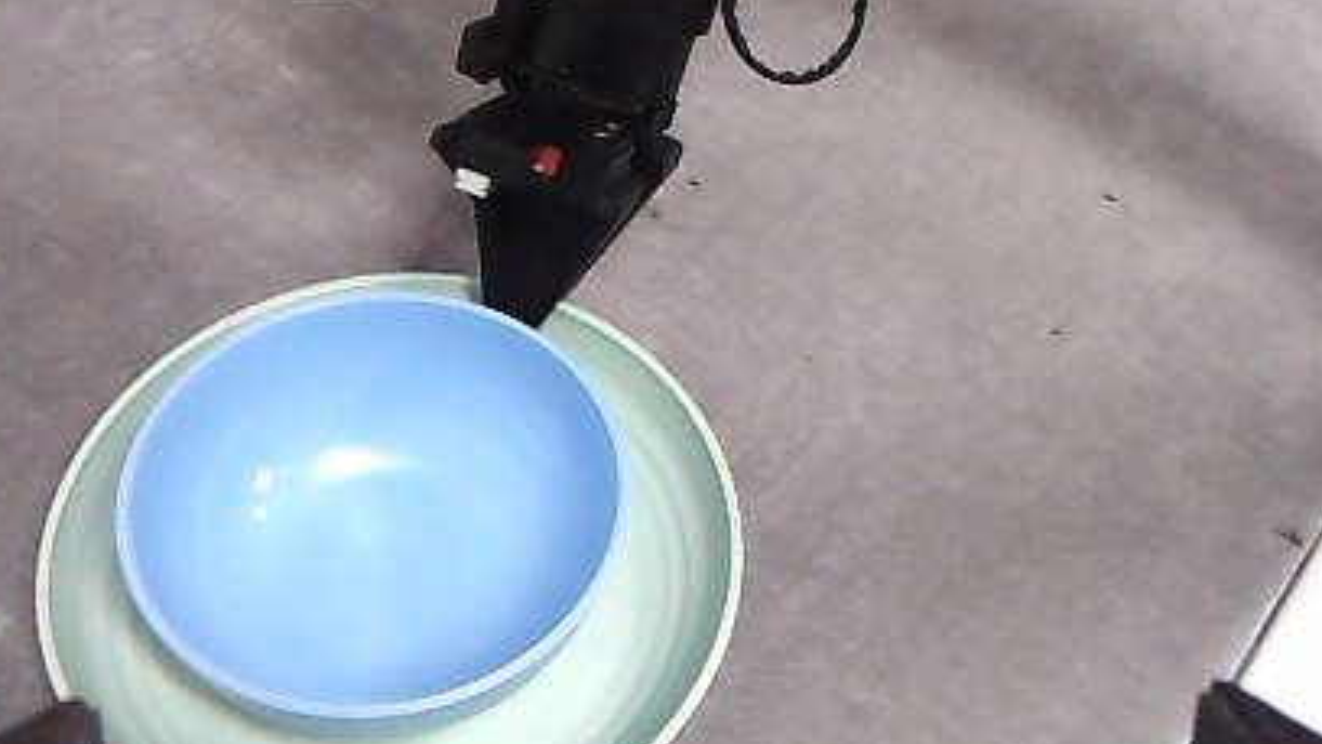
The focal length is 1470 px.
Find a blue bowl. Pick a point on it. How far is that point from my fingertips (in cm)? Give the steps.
Where the fingertips would meet: at (666, 733), depth ≈ 12.3 cm
Blue bowl: at (375, 492), depth ≈ 44.6 cm
Ahead = object depth - fingertip depth = 44.6 - 12.3 = 32.3 cm
Right of the fingertips ≈ -8.6 cm
Down from the fingertips ≈ 0.5 cm
Total distance = √(ahead² + right² + down²) = √(32.3² + (-8.6)² + 0.5²) = 33.4 cm
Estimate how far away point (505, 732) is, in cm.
39.7
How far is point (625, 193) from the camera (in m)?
0.46
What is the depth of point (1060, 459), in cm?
50.0
